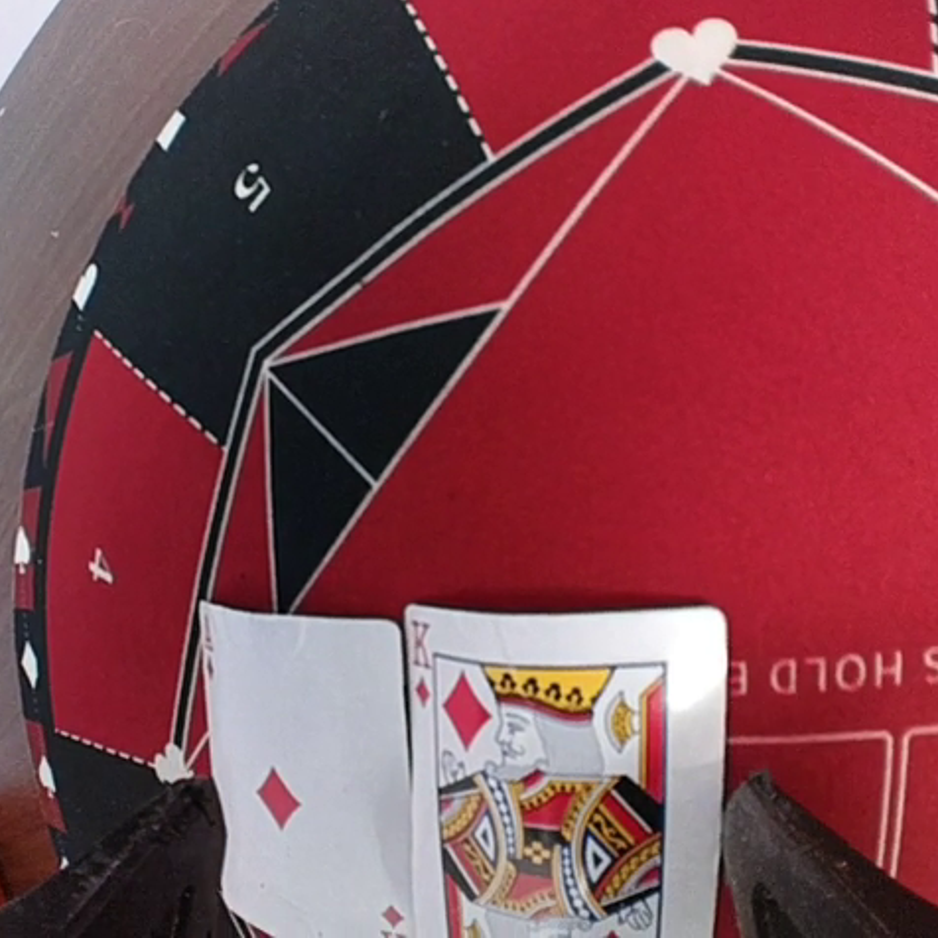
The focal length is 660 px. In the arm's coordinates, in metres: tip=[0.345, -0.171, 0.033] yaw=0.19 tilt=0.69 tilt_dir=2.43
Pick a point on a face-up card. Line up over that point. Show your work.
Face-up card: at (570, 732)
Where the gripper would land: (517, 791)
Error right in the picture ≈ 0.010 m
Error up in the picture ≈ 0.012 m
Picture right, in the arm's axes = (cos(yaw), sin(yaw)) = (cos(0.19), sin(0.19)) = (0.982, 0.189)
Picture up, in the arm's axes = (-sin(yaw), cos(yaw)) = (-0.189, 0.982)
Move = error right × picture right + error up × picture up = 0.010 × (0.982, 0.189) + 0.012 × (-0.189, 0.982) = (0.008, 0.014) m
Goal = tip + move = (0.345, -0.171) + (0.008, 0.014) = (0.353, -0.157) m
Distance to move = √(0.008² + 0.014²) = 0.016 m
Already lined up (within 0.02 m)? 0.016 < 0.02, so yes
